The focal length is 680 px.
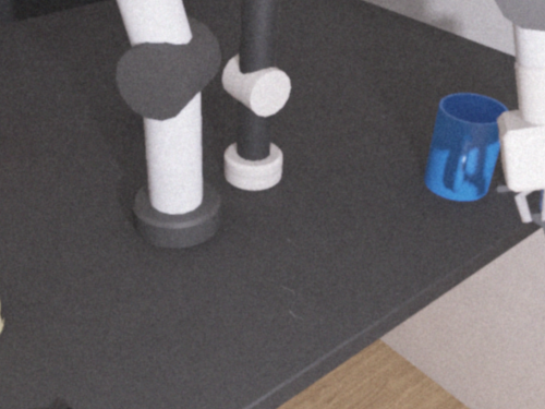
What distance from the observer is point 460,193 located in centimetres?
83.0

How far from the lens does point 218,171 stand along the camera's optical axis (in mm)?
863

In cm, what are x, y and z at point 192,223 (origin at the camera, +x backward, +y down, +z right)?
(-72.1, 2.0, -8.5)

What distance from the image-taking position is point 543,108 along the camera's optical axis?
21.96 inches

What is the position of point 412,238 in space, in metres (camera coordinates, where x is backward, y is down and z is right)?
(-0.772, 0.038, 0.155)

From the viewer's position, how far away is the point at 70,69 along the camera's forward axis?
3.573 feet

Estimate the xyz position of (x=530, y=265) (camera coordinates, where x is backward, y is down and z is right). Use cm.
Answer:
(-133.1, 11.6, 48.8)

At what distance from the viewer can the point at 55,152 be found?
0.884 metres

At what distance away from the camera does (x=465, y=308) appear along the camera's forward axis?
149.9 centimetres

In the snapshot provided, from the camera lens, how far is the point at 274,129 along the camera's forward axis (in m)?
0.957

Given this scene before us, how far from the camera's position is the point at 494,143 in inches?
31.34

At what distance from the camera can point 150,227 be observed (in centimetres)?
72.1
